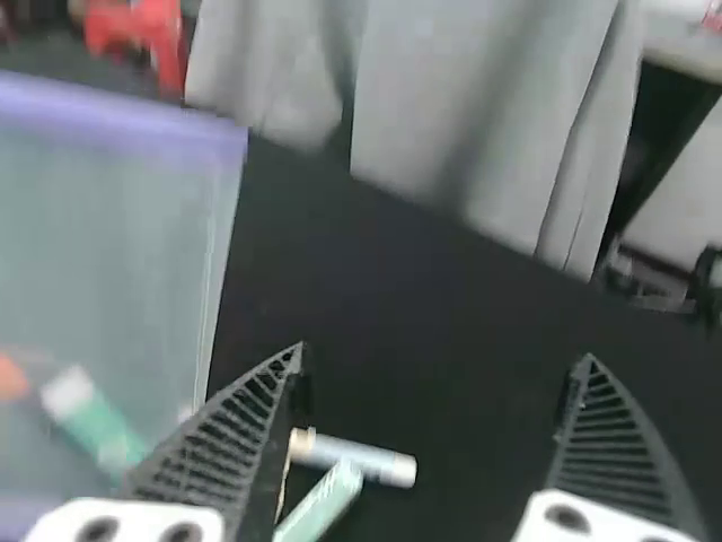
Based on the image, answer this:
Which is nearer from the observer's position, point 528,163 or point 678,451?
point 678,451

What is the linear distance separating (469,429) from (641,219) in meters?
1.515

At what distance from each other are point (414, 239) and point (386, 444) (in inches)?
8.07

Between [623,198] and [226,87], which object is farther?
[623,198]

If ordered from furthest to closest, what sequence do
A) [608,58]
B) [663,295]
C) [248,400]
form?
[663,295] > [608,58] > [248,400]

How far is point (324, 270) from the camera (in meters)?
0.421

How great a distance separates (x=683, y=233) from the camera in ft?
4.998

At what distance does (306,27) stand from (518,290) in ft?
1.231

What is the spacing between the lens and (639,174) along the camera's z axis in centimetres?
158.1

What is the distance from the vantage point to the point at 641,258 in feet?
5.159

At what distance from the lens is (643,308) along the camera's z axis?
18.00 inches

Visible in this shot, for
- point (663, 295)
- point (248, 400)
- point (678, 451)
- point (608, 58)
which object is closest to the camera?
point (248, 400)

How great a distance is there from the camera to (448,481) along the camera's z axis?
311mm

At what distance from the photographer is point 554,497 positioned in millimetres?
74

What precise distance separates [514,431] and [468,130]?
1.162ft

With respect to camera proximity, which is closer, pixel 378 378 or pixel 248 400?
pixel 248 400

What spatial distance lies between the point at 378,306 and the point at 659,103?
1444mm

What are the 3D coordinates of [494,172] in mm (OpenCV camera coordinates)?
(162, -108, 592)

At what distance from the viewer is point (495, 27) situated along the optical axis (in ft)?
1.767

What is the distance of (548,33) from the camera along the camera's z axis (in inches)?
21.13

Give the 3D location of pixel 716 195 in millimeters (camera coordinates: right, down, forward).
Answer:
(1019, -196, 1440)

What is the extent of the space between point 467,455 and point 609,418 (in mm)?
251

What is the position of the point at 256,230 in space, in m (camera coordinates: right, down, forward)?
(-0.085, -0.030, 0.444)
